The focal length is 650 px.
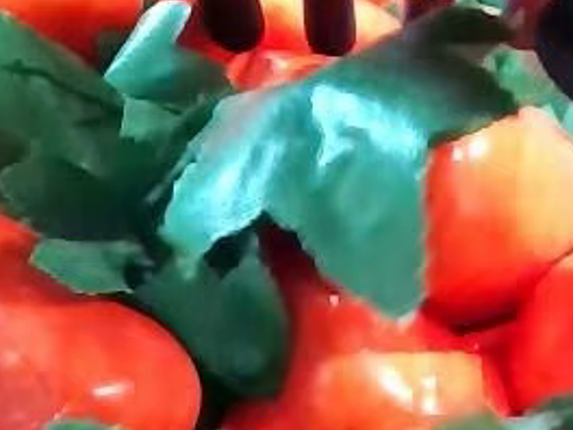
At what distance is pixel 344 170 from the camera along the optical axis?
9.9cm

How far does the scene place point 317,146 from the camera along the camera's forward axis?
100 millimetres

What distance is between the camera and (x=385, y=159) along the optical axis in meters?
0.099

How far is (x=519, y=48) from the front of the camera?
0.114 m

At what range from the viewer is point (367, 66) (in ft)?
0.357

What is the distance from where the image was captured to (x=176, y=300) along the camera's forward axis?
107 mm

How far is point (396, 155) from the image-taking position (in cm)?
9.9

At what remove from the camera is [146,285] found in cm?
10.6

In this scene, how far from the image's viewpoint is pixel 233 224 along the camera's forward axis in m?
0.097
